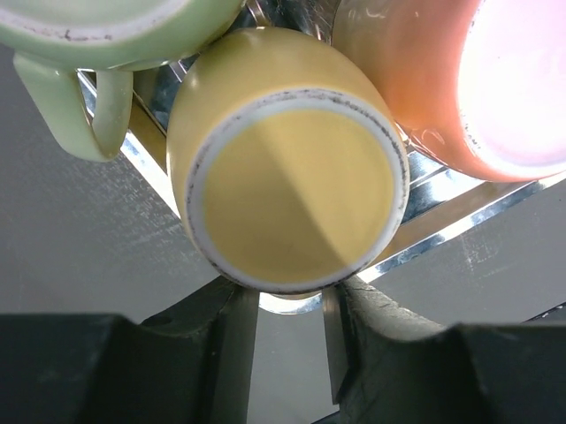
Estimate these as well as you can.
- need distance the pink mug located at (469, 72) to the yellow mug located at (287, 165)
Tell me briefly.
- About 5.4 cm apart.
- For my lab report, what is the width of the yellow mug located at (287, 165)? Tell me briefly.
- Looks like 5.4 cm.
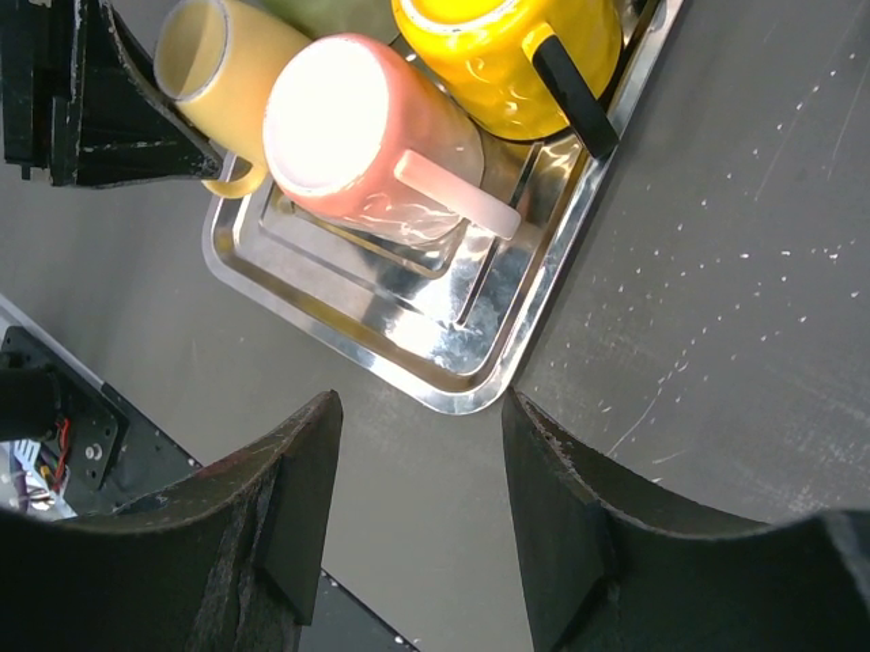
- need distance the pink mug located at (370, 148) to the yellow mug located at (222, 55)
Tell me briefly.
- About 9.8 cm apart.
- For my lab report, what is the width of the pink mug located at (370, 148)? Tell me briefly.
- Looks like 7.8 cm.
